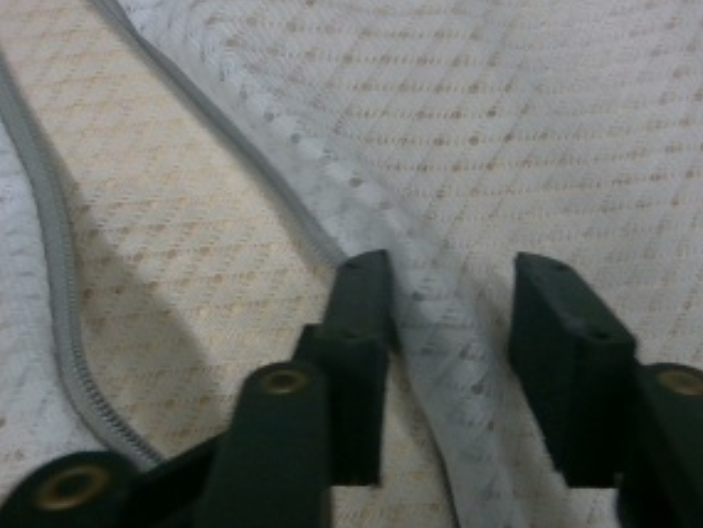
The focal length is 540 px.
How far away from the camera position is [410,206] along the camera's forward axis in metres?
0.129

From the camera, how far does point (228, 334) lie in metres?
0.132

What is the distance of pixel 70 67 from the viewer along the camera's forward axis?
0.530 ft

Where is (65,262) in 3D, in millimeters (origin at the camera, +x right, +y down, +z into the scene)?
(-70, 0, 139)

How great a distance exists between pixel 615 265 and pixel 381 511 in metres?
0.088

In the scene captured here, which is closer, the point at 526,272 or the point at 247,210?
the point at 526,272

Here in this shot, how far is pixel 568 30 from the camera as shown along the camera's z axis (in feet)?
0.509

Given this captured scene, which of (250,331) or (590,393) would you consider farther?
(250,331)

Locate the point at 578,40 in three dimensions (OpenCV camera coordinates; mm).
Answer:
(68, -67, 155)

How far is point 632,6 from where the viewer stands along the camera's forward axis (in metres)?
0.157

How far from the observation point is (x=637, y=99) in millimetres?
153

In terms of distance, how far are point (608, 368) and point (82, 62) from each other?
16.2 centimetres

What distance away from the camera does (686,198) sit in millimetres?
145

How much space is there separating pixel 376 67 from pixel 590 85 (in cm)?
6.4

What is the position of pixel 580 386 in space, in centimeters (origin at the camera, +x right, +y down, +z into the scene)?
(3.2, 1.7, 7.2)

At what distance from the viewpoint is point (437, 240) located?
0.124 metres

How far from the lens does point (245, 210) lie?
146mm

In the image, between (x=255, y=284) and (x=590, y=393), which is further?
(x=255, y=284)

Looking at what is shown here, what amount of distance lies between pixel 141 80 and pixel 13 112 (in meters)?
0.034

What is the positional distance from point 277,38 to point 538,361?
0.110 metres
